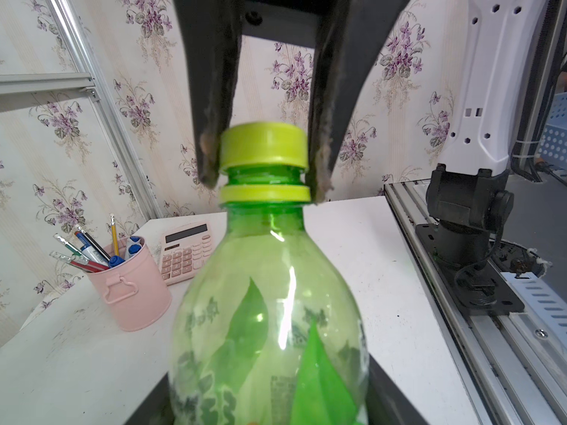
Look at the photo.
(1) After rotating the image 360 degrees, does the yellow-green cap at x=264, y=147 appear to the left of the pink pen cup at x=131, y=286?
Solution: No
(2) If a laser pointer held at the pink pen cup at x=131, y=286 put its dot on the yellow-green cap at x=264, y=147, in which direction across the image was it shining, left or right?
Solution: Right
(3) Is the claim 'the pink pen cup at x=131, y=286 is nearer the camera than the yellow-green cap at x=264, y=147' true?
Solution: No
